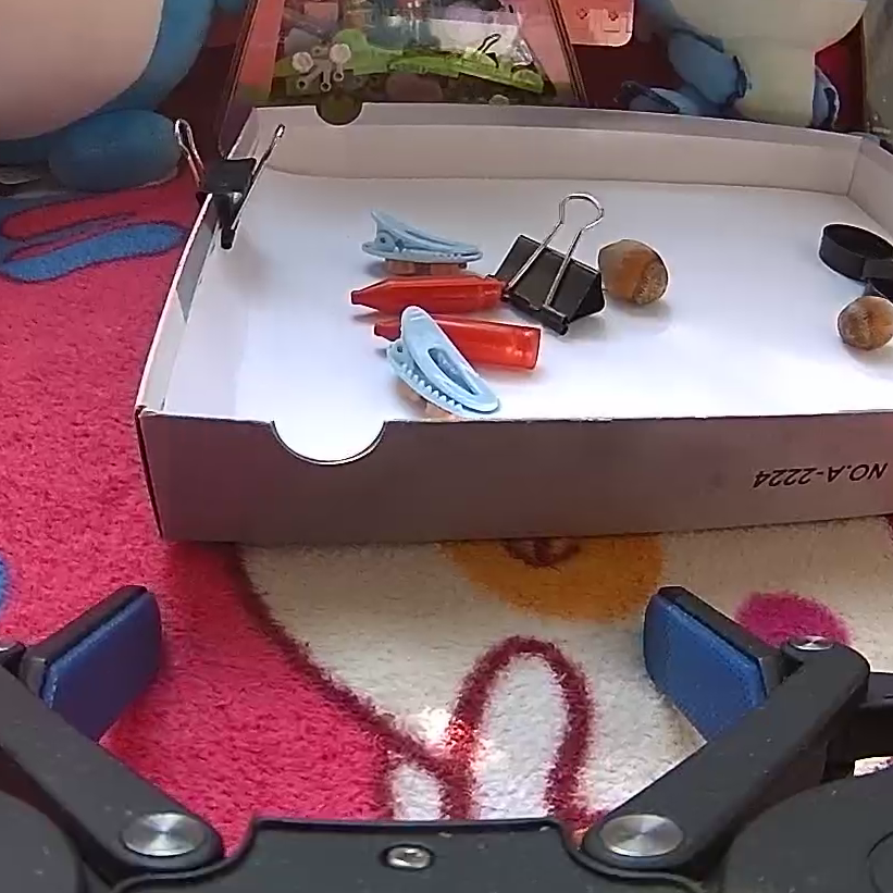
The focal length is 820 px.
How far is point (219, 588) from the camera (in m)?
0.16
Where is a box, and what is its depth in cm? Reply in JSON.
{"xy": [276, 362], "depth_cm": 22.1}
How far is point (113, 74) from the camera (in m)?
0.32
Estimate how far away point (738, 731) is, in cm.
7.5
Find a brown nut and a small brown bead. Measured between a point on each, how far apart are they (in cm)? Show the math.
Brown nut: pixel (632, 274), depth ≈ 24.9 cm
Small brown bead: pixel (868, 323), depth ≈ 23.6 cm
Difference across the image ≈ 8.2 cm
Depth difference = 24.9 − 23.6 = 1.3 cm
Straight-line distance = √(difference across the image² + depth difference²) = √(8.2² + 1.3²) = 8.3 cm
